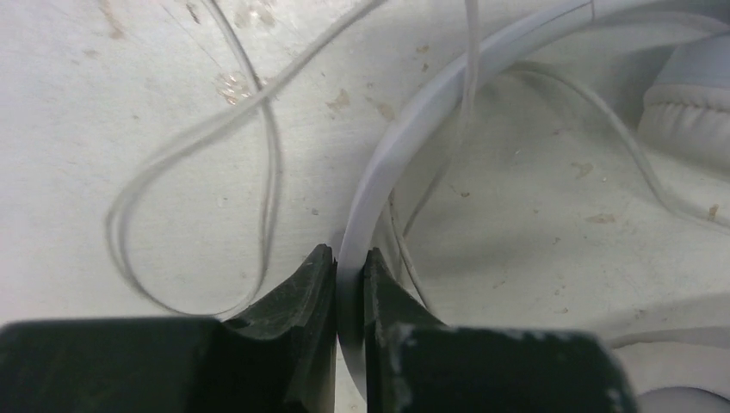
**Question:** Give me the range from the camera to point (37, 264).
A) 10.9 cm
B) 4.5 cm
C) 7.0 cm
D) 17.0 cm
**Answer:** D

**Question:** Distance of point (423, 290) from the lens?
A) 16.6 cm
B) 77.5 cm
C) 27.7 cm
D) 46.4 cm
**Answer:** A

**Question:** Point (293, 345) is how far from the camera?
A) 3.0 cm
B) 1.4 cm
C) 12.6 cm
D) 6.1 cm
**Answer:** D

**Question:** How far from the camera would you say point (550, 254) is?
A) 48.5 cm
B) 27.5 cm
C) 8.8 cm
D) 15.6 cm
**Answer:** D

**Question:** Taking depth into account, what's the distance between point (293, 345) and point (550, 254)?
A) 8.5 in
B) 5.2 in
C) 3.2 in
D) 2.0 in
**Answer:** B

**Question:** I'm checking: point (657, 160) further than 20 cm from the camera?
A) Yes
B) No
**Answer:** B

